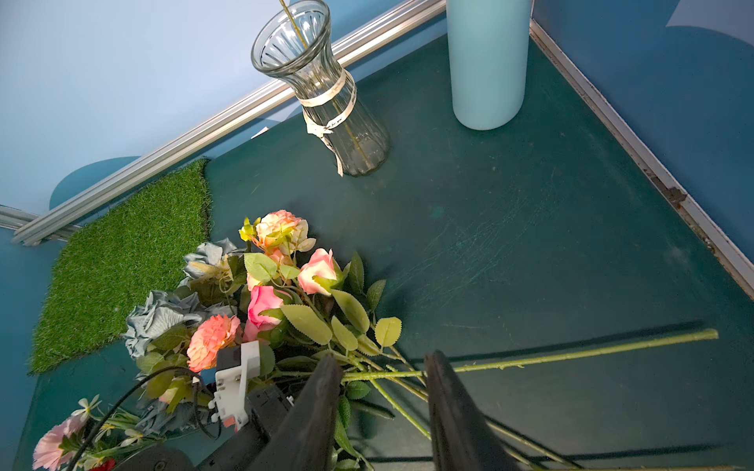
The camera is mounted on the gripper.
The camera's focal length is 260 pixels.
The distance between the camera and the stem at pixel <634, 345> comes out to 26.3 cm.
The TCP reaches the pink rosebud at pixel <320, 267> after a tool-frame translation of 8.5 cm left, 12.8 cm down and 24.3 cm forward.
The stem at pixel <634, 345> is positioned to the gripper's right.
